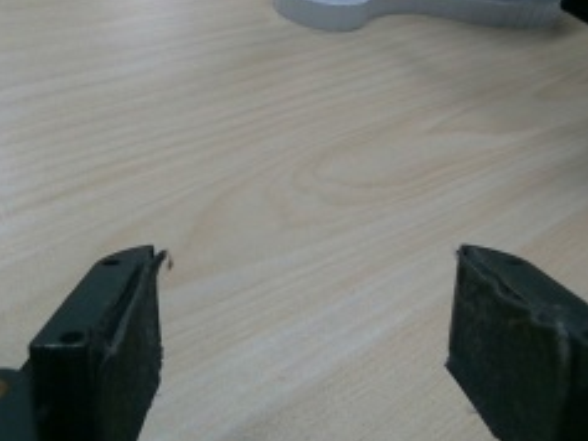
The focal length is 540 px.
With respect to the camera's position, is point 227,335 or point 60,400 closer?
point 60,400

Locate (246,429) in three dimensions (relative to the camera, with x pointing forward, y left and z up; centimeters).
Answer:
(13.8, 1.2, -5.5)

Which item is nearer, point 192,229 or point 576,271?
point 192,229

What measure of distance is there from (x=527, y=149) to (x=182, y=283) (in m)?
0.18

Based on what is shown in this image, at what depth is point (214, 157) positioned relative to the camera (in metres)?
0.22

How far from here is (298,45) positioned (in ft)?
0.98

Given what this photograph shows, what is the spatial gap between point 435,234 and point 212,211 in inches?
3.31

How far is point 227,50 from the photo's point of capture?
0.28 meters

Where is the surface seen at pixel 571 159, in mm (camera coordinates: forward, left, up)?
(262, -130, 28)

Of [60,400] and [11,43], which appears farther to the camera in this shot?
[11,43]

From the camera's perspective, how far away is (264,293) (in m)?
0.17

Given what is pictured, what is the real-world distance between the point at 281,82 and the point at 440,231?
112 millimetres

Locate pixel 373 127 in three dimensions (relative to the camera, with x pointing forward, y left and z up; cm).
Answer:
(25.2, -3.6, 4.2)

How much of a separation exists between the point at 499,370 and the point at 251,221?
0.12 metres

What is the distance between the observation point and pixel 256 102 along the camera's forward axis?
0.25 metres

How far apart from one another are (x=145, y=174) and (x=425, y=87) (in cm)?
16.0

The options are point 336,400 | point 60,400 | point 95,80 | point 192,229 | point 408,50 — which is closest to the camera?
point 60,400

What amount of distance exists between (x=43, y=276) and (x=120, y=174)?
5.3 cm

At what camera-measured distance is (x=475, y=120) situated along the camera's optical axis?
27.3 cm

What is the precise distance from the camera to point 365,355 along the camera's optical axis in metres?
0.16

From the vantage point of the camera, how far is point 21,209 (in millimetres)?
178

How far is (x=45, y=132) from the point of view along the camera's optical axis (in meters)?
0.21

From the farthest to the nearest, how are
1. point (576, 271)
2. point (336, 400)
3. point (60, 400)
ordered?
point (576, 271) > point (336, 400) > point (60, 400)
